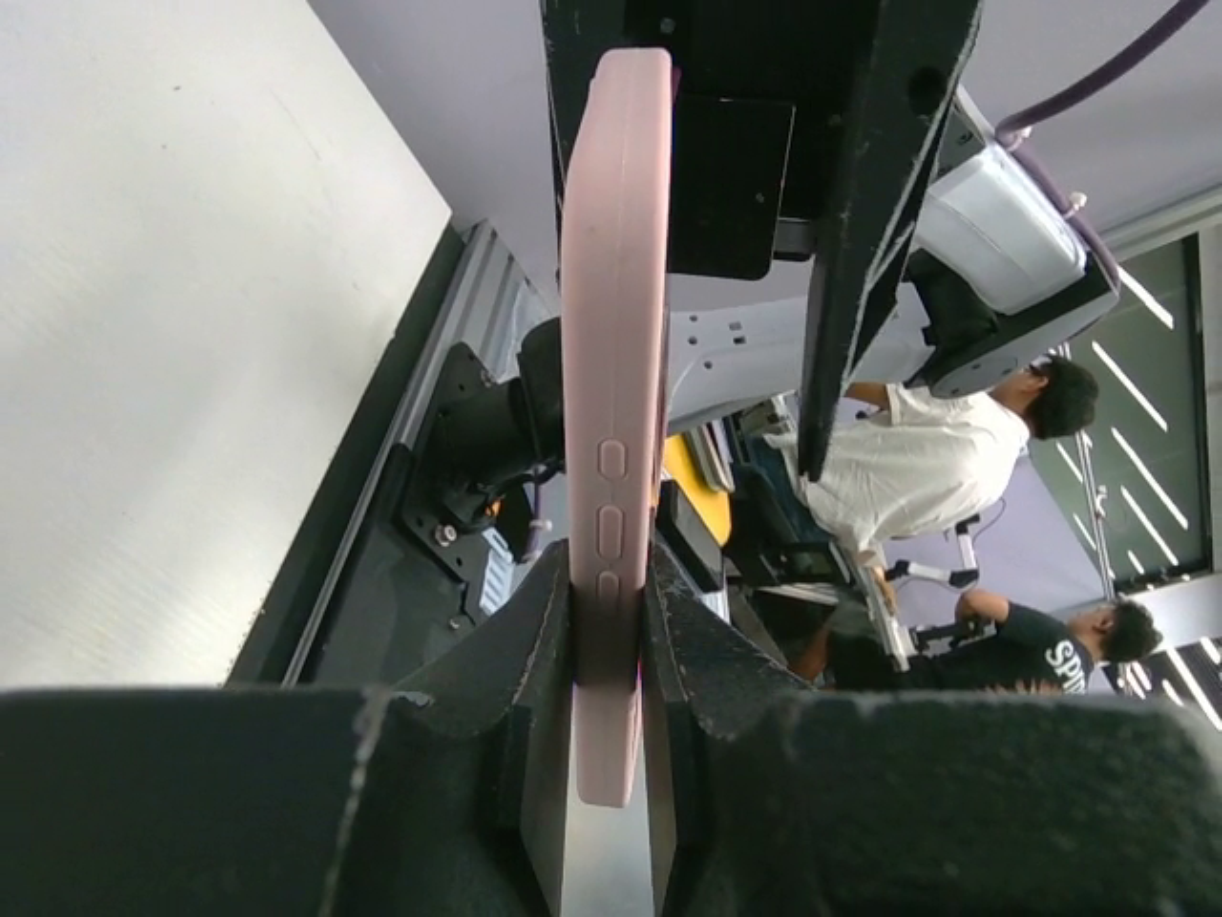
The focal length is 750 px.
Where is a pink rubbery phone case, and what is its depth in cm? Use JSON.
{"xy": [617, 190], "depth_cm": 8.7}
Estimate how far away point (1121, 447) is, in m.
3.87
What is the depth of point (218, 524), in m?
0.33
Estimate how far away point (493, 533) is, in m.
0.53
